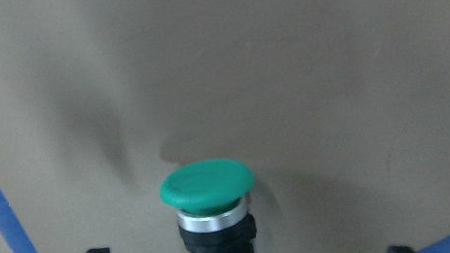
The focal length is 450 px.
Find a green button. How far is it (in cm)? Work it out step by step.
Pixel: (206, 187)
Opposite edges: (160, 195), (253, 179)
Apparent span = √((253 − 160)² + (195 − 179)²) = 94 px
True span ≈ 3.7 cm
Distance = focal length × true span ÷ apparent span = 450 × 3.7 ÷ 94 = 17.7 cm
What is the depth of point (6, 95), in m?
0.199
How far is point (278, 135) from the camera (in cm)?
20.4
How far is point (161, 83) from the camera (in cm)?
20.1
